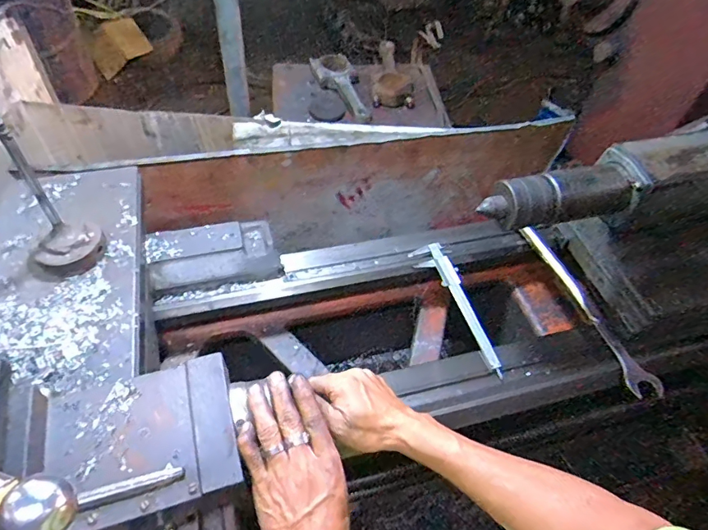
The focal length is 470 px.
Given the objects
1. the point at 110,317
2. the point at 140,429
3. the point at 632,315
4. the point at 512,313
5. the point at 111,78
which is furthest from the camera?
the point at 111,78

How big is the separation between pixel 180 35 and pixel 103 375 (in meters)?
2.463

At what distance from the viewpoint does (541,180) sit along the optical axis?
0.553 m

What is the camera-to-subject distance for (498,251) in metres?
0.860

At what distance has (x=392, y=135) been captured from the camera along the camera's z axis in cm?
112.4

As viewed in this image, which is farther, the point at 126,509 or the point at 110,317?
the point at 110,317

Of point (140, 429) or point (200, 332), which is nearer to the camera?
point (140, 429)

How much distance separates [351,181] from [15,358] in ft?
2.849

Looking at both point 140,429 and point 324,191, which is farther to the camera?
point 324,191

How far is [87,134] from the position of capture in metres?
1.162

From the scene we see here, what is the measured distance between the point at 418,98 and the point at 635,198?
35.94 inches

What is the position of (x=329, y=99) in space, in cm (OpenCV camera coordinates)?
(-7.1, -48.4, 136.4)

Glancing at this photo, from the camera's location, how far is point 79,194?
69.7 centimetres

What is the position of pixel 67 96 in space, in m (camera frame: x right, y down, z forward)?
(-1.368, -0.806, 2.228)

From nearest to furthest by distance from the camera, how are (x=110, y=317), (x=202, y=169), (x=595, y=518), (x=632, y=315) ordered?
1. (x=595, y=518)
2. (x=110, y=317)
3. (x=632, y=315)
4. (x=202, y=169)

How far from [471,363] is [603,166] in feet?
1.038

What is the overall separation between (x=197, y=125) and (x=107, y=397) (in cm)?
83.3

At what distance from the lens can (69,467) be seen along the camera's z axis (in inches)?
15.80

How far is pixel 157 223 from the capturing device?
124.3cm

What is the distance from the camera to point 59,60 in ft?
7.014

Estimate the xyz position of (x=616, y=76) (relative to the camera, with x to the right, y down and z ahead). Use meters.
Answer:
(0.540, -0.388, 0.960)

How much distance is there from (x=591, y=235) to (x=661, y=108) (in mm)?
351

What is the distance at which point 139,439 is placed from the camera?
1.389 ft
